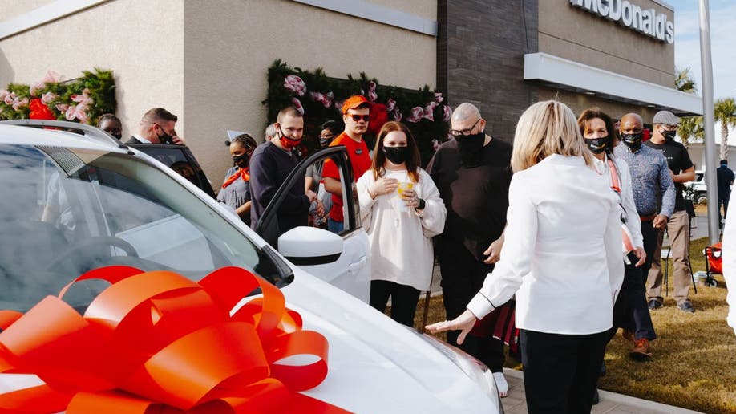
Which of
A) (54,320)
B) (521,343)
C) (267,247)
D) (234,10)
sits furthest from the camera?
(234,10)

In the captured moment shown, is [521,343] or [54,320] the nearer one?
[54,320]

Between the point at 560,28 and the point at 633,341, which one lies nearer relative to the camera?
the point at 633,341

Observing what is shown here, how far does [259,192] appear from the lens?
4.08 m

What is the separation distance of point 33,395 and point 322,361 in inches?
23.5

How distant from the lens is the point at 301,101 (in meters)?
8.94

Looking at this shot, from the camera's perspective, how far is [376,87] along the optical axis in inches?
392

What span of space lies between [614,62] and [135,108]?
41.2 feet

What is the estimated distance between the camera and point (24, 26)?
35.2 ft

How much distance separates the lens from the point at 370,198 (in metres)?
4.36

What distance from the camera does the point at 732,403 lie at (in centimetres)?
409

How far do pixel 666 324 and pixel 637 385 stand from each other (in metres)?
2.00

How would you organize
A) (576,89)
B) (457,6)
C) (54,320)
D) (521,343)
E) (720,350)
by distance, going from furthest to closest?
(576,89) → (457,6) → (720,350) → (521,343) → (54,320)

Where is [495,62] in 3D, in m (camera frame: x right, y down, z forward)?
(2.50, -2.83, 12.52)

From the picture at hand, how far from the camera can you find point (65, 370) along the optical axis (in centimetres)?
120

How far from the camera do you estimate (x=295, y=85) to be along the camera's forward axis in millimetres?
8719

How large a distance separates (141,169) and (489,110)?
1053cm

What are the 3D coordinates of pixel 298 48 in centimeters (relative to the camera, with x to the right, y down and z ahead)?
(-100, -228, 918)

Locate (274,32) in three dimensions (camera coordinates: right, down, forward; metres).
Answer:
(-1.30, -2.43, 8.89)

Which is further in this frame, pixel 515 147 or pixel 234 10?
pixel 234 10

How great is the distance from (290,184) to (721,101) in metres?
51.2

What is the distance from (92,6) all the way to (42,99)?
1595 mm

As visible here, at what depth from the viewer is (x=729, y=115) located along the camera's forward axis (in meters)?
45.9
